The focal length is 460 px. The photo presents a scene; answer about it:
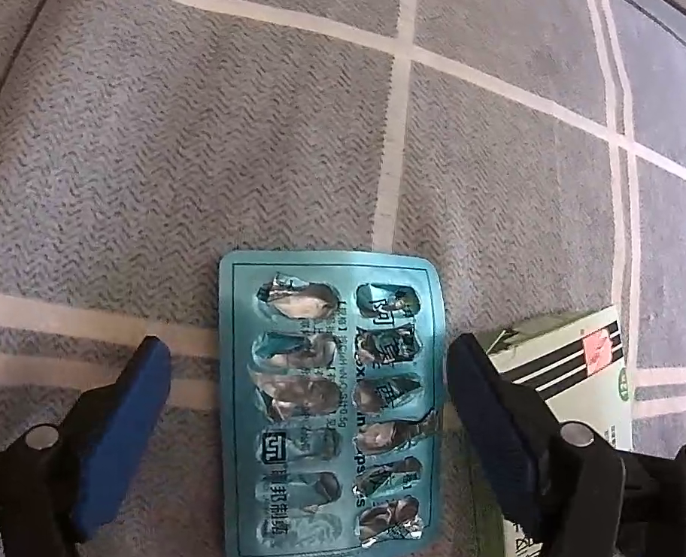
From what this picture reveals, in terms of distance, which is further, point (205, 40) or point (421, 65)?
point (421, 65)

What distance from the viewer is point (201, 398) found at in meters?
0.118

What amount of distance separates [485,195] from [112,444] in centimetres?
13.8

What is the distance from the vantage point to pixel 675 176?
20.2 cm

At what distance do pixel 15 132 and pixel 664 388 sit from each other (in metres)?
0.278

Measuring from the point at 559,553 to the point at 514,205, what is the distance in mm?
129

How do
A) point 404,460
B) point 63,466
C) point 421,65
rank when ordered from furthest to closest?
point 421,65 > point 404,460 > point 63,466

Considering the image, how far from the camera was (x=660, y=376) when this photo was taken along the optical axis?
0.180 metres

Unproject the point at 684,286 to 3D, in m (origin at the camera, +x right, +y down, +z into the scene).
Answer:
(0.179, 0.010, 0.194)

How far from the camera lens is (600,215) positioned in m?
0.176

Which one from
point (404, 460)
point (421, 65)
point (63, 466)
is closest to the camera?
point (63, 466)

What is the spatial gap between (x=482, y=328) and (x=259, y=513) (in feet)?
0.297

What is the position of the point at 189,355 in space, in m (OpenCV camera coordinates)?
(-0.041, 0.021, 0.119)

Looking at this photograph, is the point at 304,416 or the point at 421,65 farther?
the point at 421,65

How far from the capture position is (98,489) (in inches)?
2.73

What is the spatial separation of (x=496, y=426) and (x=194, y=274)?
0.086m

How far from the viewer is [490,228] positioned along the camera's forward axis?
6.13 inches

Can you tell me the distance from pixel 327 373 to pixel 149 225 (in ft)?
0.210

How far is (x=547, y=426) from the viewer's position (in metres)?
0.084

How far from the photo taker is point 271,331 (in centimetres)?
12.4

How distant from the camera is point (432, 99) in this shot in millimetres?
154

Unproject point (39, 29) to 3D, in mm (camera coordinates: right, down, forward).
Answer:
(-94, -76, 106)

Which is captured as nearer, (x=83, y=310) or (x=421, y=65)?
(x=83, y=310)
